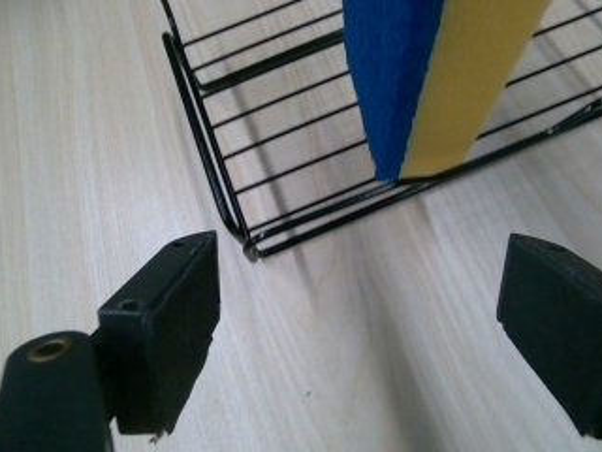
does pixel (x=79, y=345) sit further than 100 mm away from the lens
Format: JSON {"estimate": false}
Estimate how far from the lens pixel (x=424, y=123) is. Measure in mm. Format: JSON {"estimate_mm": 113}
Please give distance of pixel (x=79, y=345) from pixel (x=205, y=249). Measure in mm. Format: JSON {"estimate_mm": 33}
